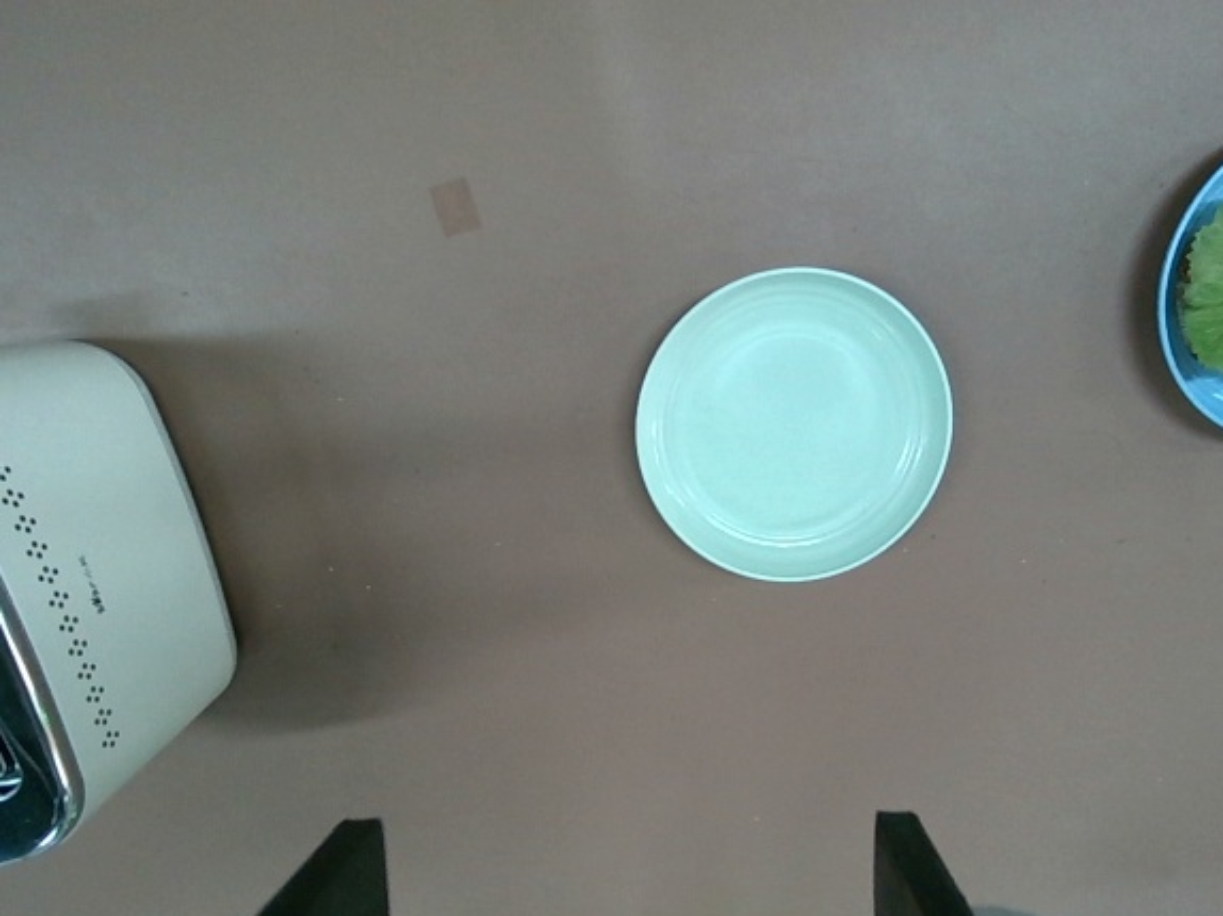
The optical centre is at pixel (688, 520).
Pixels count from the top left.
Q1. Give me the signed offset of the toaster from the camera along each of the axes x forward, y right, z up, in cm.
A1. (43.9, -30.5, -6.9)

